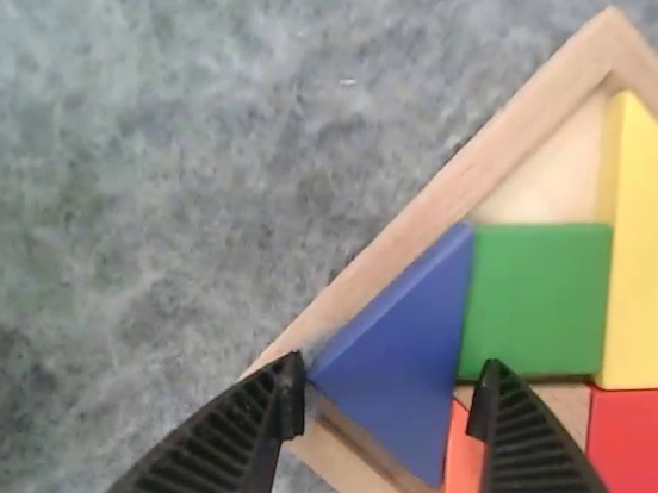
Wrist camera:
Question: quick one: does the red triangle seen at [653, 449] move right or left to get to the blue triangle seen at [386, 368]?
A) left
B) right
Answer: A

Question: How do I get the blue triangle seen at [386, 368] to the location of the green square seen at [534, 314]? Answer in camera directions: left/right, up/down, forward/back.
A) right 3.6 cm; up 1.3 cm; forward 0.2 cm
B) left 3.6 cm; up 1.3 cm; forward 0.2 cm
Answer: A

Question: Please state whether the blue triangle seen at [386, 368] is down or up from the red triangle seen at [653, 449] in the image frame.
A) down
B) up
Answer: B

